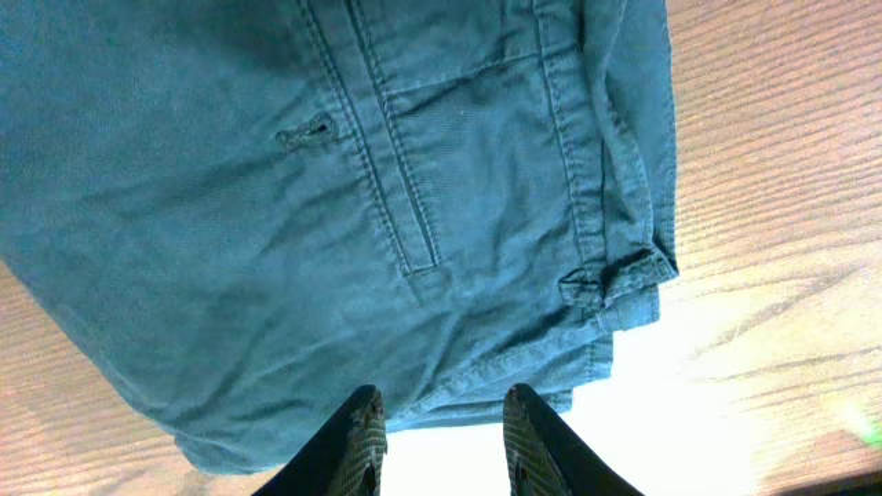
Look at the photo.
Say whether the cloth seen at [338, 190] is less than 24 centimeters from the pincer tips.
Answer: yes
